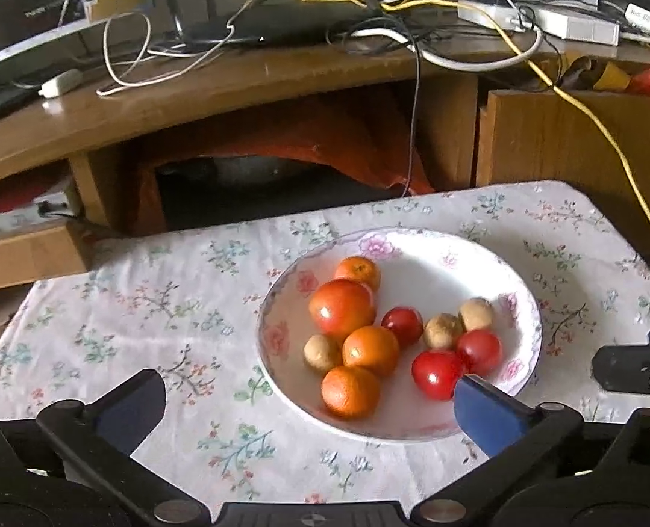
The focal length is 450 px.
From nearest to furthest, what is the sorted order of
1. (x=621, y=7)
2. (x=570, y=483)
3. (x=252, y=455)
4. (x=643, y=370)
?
(x=570, y=483), (x=643, y=370), (x=252, y=455), (x=621, y=7)

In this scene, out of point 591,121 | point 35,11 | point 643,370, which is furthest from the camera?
point 35,11

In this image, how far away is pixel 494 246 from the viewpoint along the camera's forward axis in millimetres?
374

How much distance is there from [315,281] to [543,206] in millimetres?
243

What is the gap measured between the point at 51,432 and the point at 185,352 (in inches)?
9.66

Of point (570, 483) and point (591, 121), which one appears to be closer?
point (570, 483)

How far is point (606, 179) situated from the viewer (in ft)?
1.46

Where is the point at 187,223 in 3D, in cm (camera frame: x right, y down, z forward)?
(-15.5, -4.6, 49.0)

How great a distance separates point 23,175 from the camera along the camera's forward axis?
1.442 feet

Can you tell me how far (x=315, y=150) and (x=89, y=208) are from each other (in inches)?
9.70

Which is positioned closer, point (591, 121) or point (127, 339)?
point (127, 339)

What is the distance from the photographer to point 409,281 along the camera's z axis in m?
0.34

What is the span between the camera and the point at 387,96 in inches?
24.84

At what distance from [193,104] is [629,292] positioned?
40.0 cm

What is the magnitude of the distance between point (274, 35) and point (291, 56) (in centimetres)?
5.2

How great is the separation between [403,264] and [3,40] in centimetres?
59.6

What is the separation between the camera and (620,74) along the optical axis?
14.50 inches

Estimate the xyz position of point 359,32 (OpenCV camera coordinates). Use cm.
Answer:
(4.0, -25.9, 45.6)

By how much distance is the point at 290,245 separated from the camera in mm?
411

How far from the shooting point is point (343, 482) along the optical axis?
0.763 ft

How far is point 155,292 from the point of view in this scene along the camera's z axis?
373 mm

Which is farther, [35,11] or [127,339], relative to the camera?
[35,11]

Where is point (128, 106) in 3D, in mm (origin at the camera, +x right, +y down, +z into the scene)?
(-183, -148, 374)
